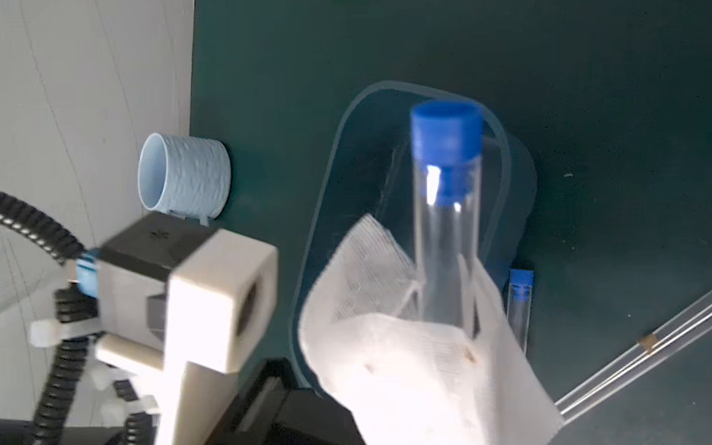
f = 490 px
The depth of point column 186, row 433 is 0.15 meters.
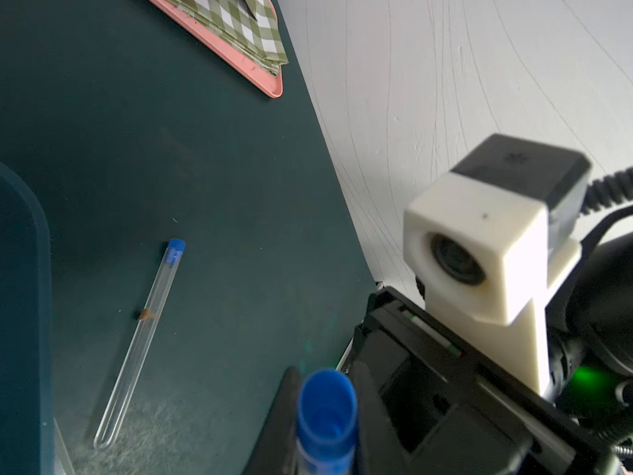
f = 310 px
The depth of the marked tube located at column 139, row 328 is 0.27 meters.
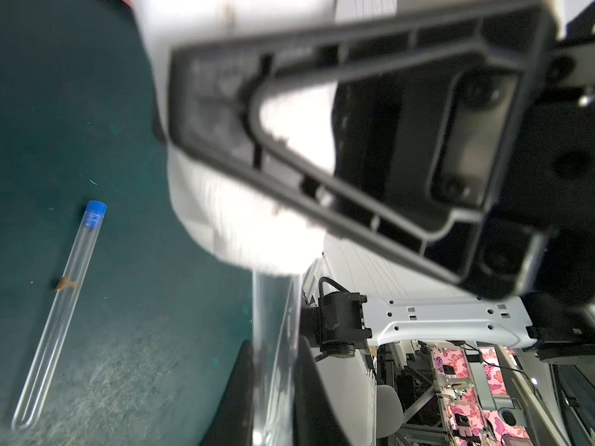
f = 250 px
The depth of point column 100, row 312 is 0.20 meters.
